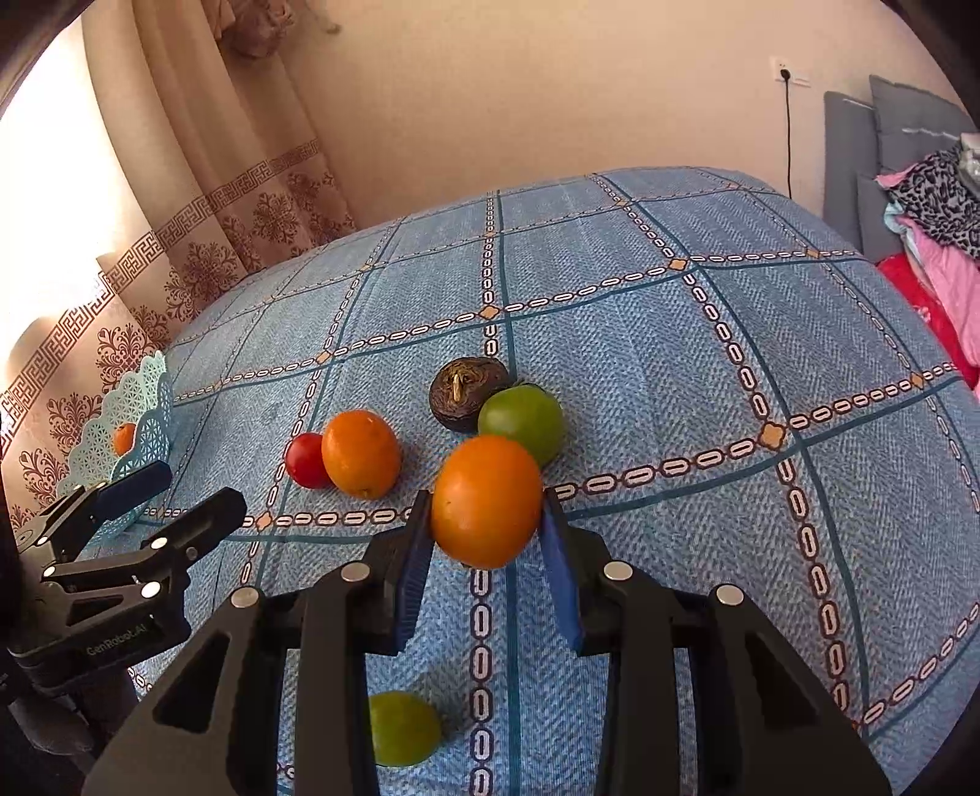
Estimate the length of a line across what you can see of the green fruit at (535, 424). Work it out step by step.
True span ~ 3.4 cm
Edges: (489, 398), (563, 440)
Span in the image = sqrt((563 - 489)**2 + (440 - 398)**2) = 85 px
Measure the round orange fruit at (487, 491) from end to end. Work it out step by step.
True span ~ 4.2 cm
Edges: (481, 568), (493, 435)
Span in the image = sqrt((493 - 481)**2 + (568 - 435)**2) = 134 px
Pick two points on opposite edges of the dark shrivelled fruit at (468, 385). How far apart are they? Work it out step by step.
True span ~ 4.0 cm
Edges: (440, 422), (490, 357)
Span in the image = sqrt((490 - 440)**2 + (422 - 357)**2) = 82 px
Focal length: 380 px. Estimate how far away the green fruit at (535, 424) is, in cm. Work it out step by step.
Depth = focal length * true span / span in the image = 380 * 3.4 / 85 = 15.2 cm
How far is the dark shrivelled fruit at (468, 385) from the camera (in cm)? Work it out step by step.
Depth = focal length * true span / span in the image = 380 * 4.0 / 82 = 18.5 cm
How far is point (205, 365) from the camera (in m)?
0.317
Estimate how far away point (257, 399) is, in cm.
25.1
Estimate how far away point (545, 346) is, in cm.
20.6
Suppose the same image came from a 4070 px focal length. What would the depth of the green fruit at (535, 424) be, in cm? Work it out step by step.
Depth = focal length * true span / span in the image = 4070 * 3.4 / 85 = 162.8 cm
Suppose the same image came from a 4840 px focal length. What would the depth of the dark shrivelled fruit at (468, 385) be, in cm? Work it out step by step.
Depth = focal length * true span / span in the image = 4840 * 4.0 / 82 = 236.1 cm
